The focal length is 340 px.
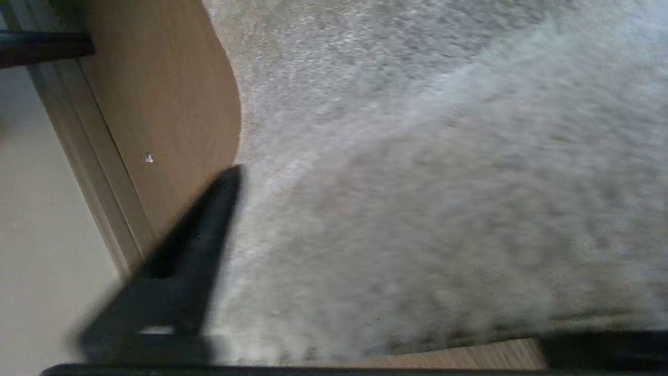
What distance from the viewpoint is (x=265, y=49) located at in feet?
0.73

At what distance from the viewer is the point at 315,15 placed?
0.639ft

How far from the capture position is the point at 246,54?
0.778 feet

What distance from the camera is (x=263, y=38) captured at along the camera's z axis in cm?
22.4
